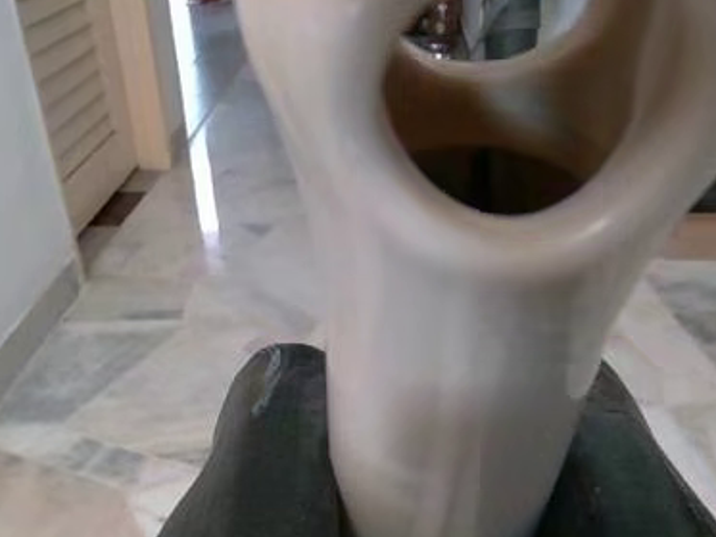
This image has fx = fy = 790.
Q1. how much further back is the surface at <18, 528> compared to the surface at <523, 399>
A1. 1022 mm

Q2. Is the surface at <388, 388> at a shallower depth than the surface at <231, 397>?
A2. Yep

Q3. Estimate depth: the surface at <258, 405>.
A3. 81 mm

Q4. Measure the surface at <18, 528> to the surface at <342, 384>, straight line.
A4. 1179 mm

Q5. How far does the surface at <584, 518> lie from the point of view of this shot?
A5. 67 mm

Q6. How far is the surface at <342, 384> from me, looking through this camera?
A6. 63 mm

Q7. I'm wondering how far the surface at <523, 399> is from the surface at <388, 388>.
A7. 10 mm

